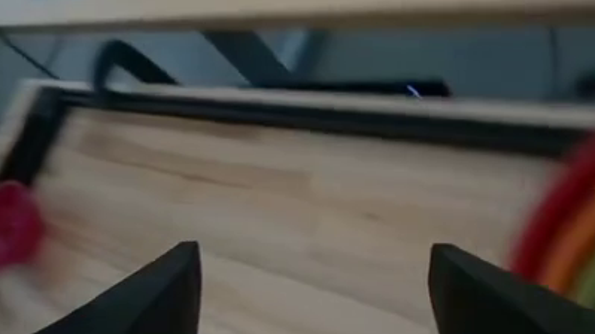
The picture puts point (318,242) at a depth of 400 mm.
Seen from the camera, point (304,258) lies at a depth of 399 mm.
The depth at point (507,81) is 1184 mm.
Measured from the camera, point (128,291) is 76 mm away.
